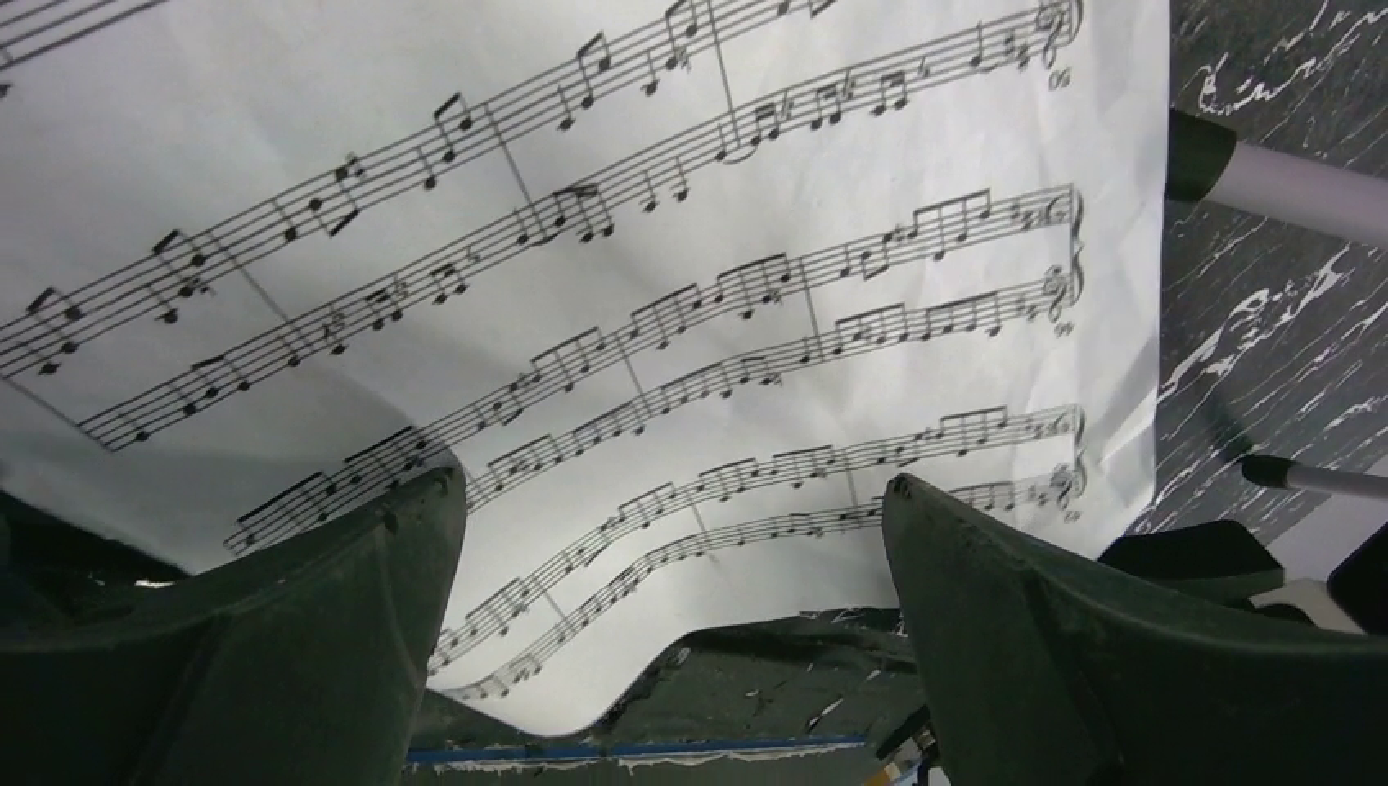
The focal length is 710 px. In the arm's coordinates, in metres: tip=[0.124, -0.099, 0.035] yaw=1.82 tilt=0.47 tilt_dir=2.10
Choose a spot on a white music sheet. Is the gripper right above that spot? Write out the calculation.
White music sheet: pixel (655, 246)
Where the gripper would land: (635, 427)
Error right in the picture ≈ 0.007 m
Error up in the picture ≈ 0.045 m
Picture right, in the arm's axes = (cos(yaw), sin(yaw)) = (cos(1.82), sin(1.82)) = (-0.247, 0.969)
Picture up, in the arm's axes = (-sin(yaw), cos(yaw)) = (-0.969, -0.247)
Move = error right * picture right + error up * picture up = 0.007 * (-0.247, 0.969) + 0.045 * (-0.969, -0.247) = (-0.045, -0.004) m
New position = tip + move = (0.124, -0.099) + (-0.045, -0.004) = (0.079, -0.103) m
Distance to move = sqrt((-0.045)^2 + (-0.004)^2) = 0.045 m
Lined up (within 0.02 m)? 0.045 >= 0.02, so no
